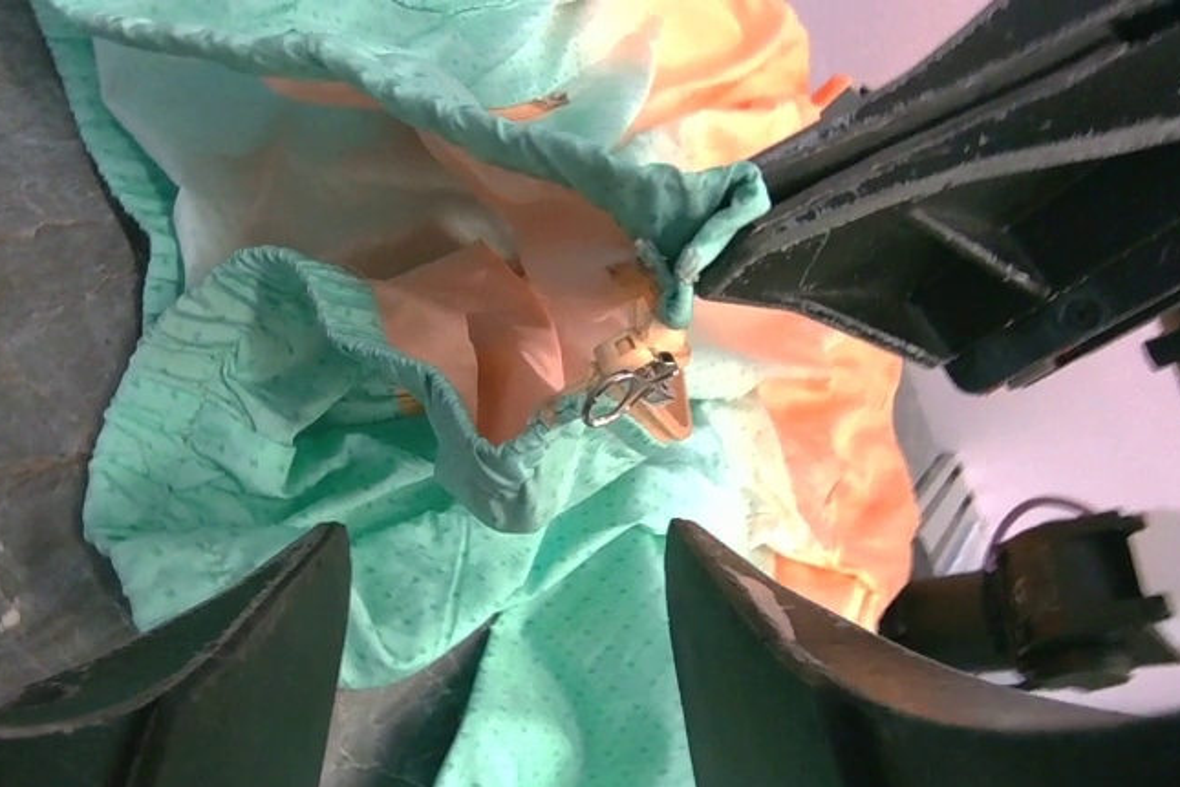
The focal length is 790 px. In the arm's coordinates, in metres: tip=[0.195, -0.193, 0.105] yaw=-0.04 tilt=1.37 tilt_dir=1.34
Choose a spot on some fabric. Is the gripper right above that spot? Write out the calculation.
Fabric: at (381, 315)
Spot straight below the gripper: (254, 614)
Error right in the picture ~ -0.017 m (measured parallel to the ground, though from here the point appears right of the landing spot)
Error up in the picture ~ 0.051 m
Picture right, in the arm's axes = (cos(yaw), sin(yaw)) = (cos(-0.04), sin(-0.04)) = (0.999, -0.040)
Picture up, in the arm's axes = (-sin(yaw), cos(yaw)) = (0.040, 0.999)
Move = error right * picture right + error up * picture up = -0.017 * (0.999, -0.040) + 0.051 * (0.040, 0.999) = (-0.015, 0.052) m
Goal = tip + move = (0.195, -0.193) + (-0.015, 0.052) = (0.180, -0.141) m
Length of the move = sqrt((-0.015)**2 + 0.052**2) = 0.054 m
Lined up (within 0.02 m)? 0.054 >= 0.02, so no
